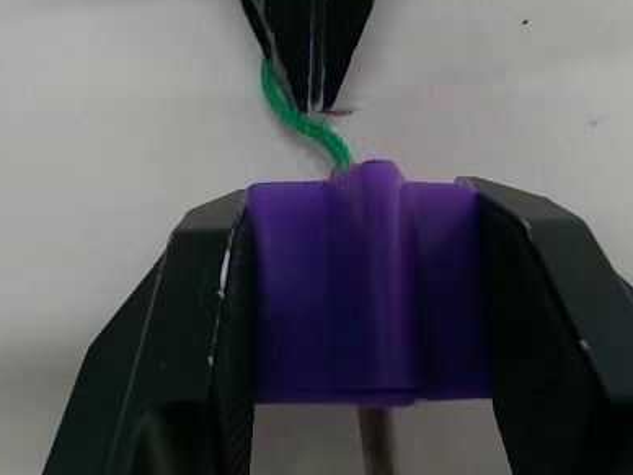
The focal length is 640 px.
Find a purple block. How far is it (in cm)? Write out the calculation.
Position in the image: (372, 294)
Edges: (362, 164), (373, 407)
Size in pixels = sqrt((373 - 362)^2 + (407 - 164)^2) = 243 px
True size: about 3.0 cm
Distance = focal length * true size / size in pixels = 640 * 3.0 / 243 = 7.9 cm
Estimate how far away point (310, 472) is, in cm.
8.6
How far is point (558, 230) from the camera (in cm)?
7.2
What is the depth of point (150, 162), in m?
0.106
